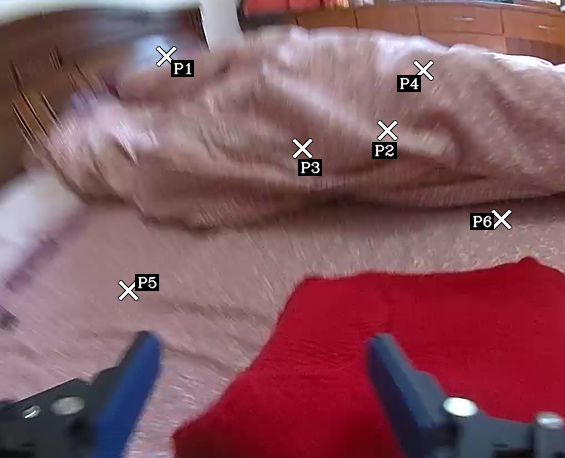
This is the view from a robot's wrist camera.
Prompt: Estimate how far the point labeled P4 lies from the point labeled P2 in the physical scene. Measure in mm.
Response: I get 90 millimeters.

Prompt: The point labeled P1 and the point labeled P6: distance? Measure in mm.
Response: Close to 1603 millimeters.

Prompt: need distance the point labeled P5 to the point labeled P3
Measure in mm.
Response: It's about 276 millimeters.

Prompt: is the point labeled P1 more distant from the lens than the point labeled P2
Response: Yep.

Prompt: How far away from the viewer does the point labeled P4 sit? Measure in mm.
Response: 341 millimeters from the camera.

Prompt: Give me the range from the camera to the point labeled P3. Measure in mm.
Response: I'd estimate 404 millimeters.

